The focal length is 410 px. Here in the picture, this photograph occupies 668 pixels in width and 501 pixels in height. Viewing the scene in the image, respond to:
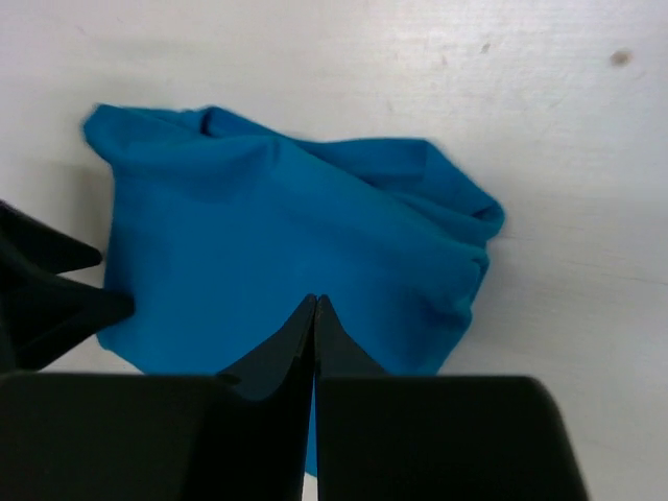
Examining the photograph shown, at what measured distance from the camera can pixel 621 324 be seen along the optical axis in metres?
0.191

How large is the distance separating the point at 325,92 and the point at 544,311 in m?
0.158

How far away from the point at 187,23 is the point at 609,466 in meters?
0.336

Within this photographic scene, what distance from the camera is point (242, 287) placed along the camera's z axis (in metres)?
0.258

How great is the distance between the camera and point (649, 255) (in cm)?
17.9

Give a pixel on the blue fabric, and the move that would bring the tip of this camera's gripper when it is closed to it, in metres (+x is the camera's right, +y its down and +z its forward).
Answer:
(282, 240), offset (-0.024, -0.026, 0.089)

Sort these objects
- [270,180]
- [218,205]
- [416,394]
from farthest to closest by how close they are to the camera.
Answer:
[218,205] → [270,180] → [416,394]

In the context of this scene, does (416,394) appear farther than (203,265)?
No

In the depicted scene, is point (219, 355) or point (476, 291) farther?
point (219, 355)

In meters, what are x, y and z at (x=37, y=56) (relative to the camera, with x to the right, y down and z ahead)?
(-0.211, -0.142, 0.286)

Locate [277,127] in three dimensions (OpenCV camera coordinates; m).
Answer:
(-0.032, -0.073, 0.230)

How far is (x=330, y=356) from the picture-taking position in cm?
8.9

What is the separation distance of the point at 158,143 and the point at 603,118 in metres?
0.227

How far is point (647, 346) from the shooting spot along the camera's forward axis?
189 millimetres

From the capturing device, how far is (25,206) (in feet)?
1.115

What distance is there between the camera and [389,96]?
0.202 m

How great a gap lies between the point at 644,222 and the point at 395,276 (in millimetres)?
113

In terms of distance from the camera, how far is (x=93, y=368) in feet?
1.214
